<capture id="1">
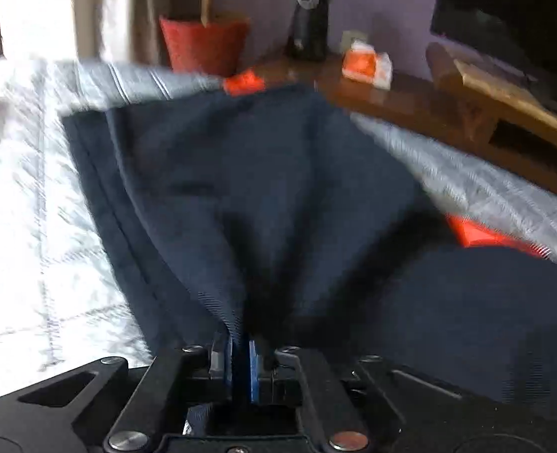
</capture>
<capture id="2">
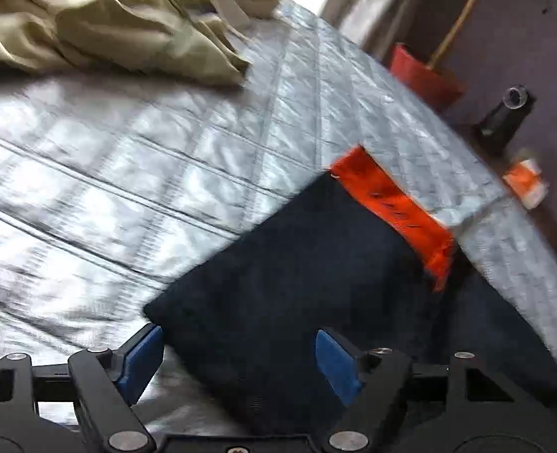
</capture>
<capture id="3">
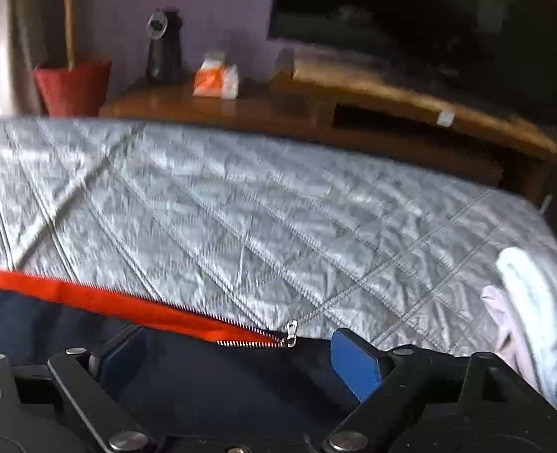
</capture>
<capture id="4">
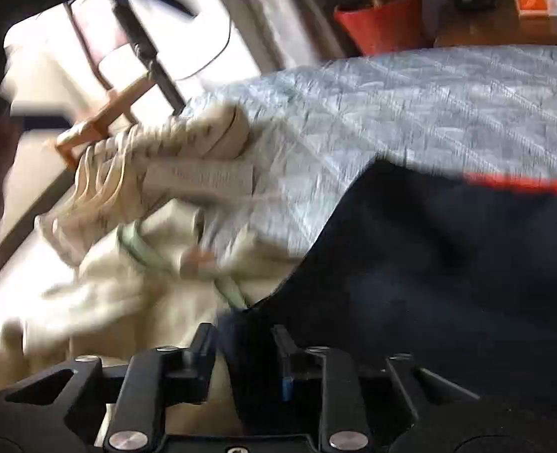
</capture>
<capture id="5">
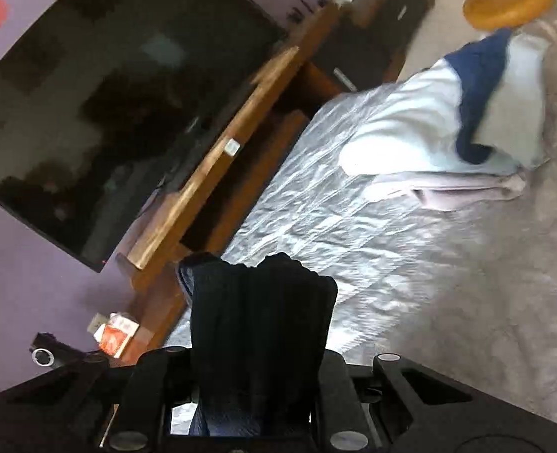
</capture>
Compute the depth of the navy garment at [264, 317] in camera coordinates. Approx. 8.1 centimetres.
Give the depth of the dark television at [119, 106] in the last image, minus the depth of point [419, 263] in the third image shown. 63.8 centimetres.
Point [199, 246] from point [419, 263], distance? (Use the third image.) Approx. 21.2 centimetres.
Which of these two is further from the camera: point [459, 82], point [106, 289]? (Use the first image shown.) Point [459, 82].
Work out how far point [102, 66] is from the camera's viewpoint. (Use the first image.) Approx. 48.0 centimetres.
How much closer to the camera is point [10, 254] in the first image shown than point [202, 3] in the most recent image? 87.3 centimetres.
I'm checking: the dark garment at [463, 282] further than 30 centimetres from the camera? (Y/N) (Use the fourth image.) N.
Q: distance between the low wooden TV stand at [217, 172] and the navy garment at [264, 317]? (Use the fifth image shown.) Approx. 94.7 centimetres.
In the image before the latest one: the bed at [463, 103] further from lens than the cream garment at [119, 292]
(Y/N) Y.
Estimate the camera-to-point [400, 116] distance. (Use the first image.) Approx. 83.4 centimetres.
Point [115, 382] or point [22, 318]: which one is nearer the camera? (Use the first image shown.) Point [115, 382].
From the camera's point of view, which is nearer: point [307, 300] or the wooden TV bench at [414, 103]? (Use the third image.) Point [307, 300].
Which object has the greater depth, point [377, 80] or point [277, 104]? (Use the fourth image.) Point [277, 104].
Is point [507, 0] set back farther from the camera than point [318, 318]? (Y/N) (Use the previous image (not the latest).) Y.
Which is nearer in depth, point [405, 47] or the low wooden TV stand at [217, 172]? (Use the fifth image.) The low wooden TV stand at [217, 172].
